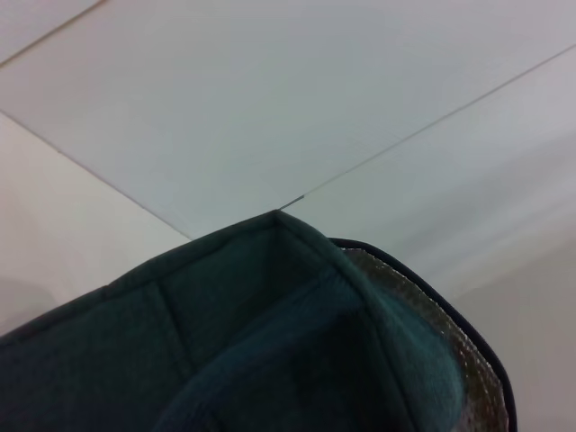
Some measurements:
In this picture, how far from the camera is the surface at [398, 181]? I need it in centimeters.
The depth is 78 centimeters.
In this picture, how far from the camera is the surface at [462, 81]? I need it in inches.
24 inches.
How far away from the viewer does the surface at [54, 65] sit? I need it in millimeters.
It's 382 millimeters away.
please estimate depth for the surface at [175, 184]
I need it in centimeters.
Roughly 56 centimeters from the viewpoint.
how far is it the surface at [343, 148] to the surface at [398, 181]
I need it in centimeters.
That's roughly 17 centimeters.
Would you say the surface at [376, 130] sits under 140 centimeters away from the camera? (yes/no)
Yes.
